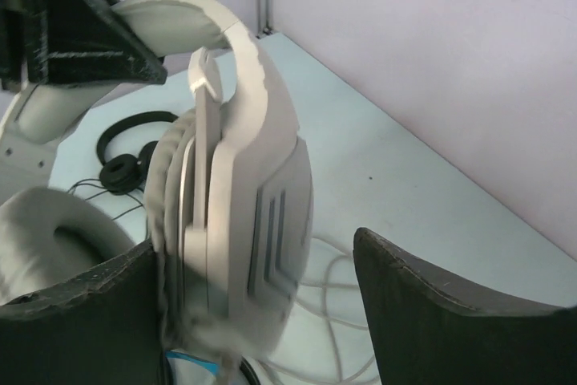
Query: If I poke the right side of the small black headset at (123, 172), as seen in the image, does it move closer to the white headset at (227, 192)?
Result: No.
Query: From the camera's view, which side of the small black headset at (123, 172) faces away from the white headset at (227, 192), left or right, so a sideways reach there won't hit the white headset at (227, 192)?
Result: Left.
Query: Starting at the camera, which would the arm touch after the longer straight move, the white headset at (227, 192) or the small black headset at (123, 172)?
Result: The small black headset.
